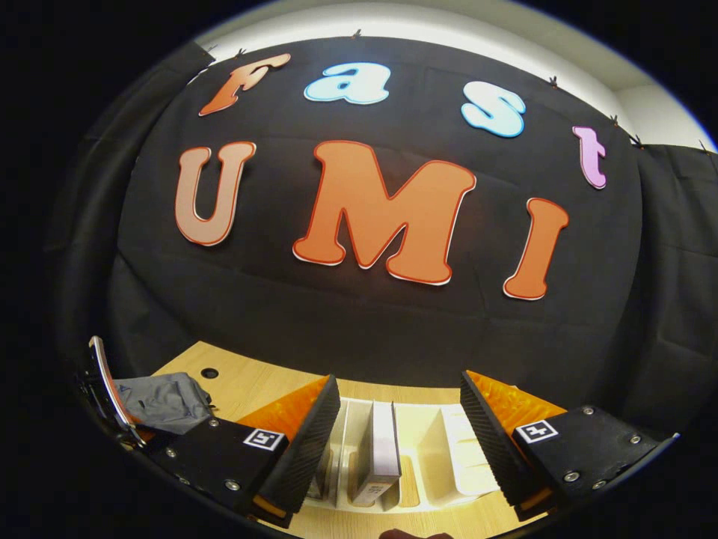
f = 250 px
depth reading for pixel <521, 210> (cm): 45.7
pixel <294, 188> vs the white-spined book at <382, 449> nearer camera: white-spined book at <382, 449>
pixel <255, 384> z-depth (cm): 54.4
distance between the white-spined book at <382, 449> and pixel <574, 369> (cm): 87.8
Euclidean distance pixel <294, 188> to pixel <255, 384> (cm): 57.5
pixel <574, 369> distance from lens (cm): 54.7
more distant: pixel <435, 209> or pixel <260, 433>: pixel <435, 209>
